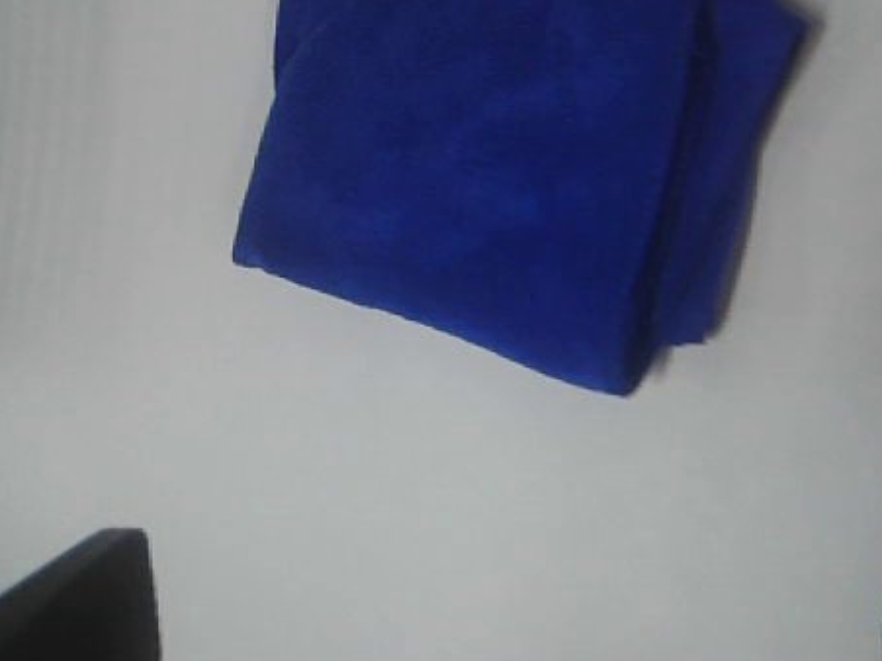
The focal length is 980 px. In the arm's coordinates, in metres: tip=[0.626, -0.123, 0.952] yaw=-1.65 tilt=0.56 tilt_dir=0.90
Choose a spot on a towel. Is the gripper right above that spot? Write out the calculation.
Towel: pixel (515, 120)
Where the gripper would land: (804, 401)
Offset right in the image ≈ -0.091 m
Offset up in the image ≈ 0.090 m
Image right, in the arm's axes = (cos(yaw), sin(yaw)) = (cos(-1.65), sin(-1.65)) = (-0.079, -0.997)
Image up, in the arm's axes = (-sin(yaw), cos(yaw)) = (0.997, -0.079)
Move = offset right × image right + offset up × image up = -0.091 × (-0.079, -0.997) + 0.090 × (0.997, -0.079) = (0.097, 0.084) m
Target = tip + move = (0.626, -0.123) + (0.097, 0.084) = (0.723, -0.039) m
Distance to move = √(0.097² + 0.084²) = 0.128 m
Lined up (within 0.02 m)? 0.128 ≥ 0.02, so no
